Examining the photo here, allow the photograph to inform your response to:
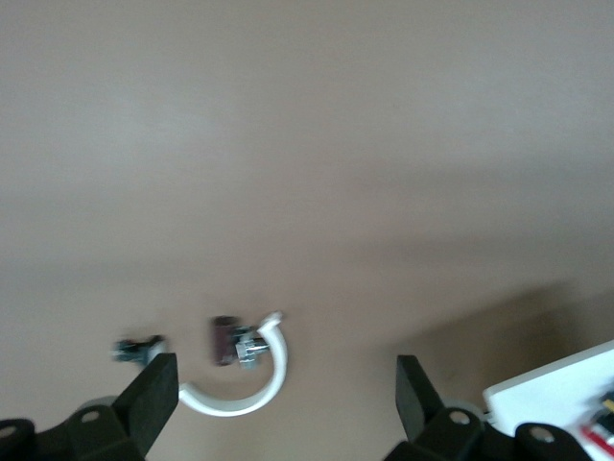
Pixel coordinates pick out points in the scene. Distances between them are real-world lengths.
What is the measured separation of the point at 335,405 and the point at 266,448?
12.7 centimetres

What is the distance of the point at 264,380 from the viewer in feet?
1.75

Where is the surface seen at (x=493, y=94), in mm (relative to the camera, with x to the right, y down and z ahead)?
(223, -170, 448)

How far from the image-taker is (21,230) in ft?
1.57

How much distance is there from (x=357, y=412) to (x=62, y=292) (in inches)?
17.63

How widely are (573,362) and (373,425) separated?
0.30 meters

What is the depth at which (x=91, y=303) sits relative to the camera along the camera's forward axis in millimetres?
503

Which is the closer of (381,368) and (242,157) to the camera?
(242,157)

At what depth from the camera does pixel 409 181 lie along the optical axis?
471mm

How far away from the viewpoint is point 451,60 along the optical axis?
0.44 m

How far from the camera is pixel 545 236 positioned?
490 millimetres

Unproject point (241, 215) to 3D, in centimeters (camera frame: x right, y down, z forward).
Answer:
(-8.8, -2.4, 47.8)

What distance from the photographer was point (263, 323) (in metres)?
0.51

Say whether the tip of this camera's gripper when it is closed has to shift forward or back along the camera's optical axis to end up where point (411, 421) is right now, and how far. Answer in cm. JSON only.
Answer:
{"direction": "back", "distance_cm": 3.7}

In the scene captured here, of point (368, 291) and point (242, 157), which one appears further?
point (368, 291)

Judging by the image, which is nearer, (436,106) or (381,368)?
(436,106)

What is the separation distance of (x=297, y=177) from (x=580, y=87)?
360 mm

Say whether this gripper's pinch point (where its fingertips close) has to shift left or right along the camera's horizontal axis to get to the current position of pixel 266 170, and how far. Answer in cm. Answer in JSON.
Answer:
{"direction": "left", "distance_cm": 4.4}

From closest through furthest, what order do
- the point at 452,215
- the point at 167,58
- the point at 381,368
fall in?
1. the point at 167,58
2. the point at 452,215
3. the point at 381,368

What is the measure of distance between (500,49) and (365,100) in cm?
16.9

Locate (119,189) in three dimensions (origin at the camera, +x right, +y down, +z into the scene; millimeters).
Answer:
(-241, -57, 468)

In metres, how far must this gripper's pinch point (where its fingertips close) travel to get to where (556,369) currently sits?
0.33

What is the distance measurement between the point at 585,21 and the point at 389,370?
498 millimetres

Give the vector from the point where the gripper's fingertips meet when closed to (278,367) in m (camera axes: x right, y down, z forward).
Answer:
(-0.032, 0.119, 0.342)

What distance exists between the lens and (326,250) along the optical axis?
49.0cm

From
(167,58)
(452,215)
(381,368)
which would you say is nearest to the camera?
(167,58)

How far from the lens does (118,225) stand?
1.571ft
